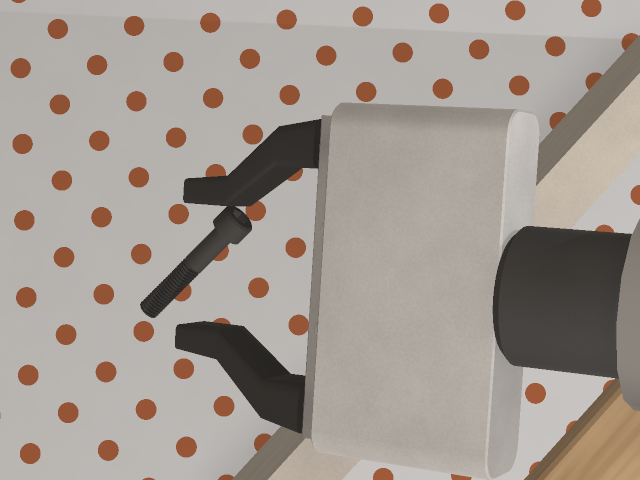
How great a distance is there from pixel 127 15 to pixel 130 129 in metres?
0.110

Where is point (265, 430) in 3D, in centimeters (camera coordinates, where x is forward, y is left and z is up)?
(134.0, 5.1, -17.7)

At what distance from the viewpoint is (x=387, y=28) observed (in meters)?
1.371

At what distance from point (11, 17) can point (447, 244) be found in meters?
0.992

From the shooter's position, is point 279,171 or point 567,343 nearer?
point 567,343

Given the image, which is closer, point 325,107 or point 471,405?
point 471,405

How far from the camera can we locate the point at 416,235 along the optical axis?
18.39 inches

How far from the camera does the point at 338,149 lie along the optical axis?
1.573 ft

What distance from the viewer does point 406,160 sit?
46.8cm

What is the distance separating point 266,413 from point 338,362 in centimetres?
3.5

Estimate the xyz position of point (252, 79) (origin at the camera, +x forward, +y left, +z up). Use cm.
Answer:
(136.7, 6.4, 15.2)

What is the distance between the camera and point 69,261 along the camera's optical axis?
53.28 inches

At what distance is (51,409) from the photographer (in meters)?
1.342

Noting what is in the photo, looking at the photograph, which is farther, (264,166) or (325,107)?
(325,107)

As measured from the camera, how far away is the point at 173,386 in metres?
1.344

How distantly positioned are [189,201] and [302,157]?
1.94 inches

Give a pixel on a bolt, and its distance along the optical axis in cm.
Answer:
[223, 234], 51.1 cm

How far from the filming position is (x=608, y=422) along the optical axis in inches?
24.73
